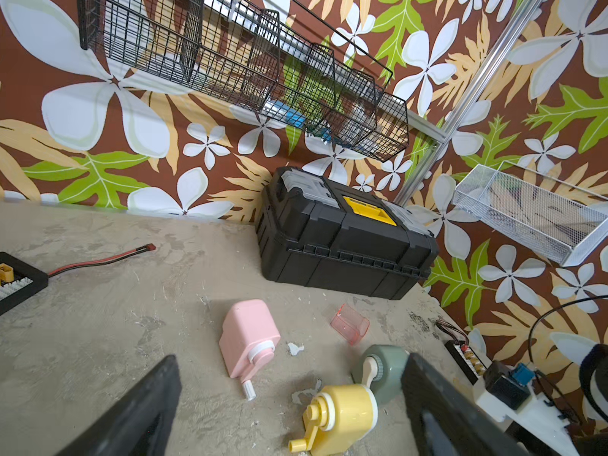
Point column 113, row 284 is at a depth of 15 in.
Measured in 3D, the distance from point column 254, row 31 to point column 434, row 121 is 25 in.
The camera sees point column 254, row 31 at a depth of 17 in.
Point column 416, row 361 is at a depth of 3 in.
The distance between the lens and point column 43, row 389 is 10 in.
The distance from the camera to point column 30, row 408 is 9 in.
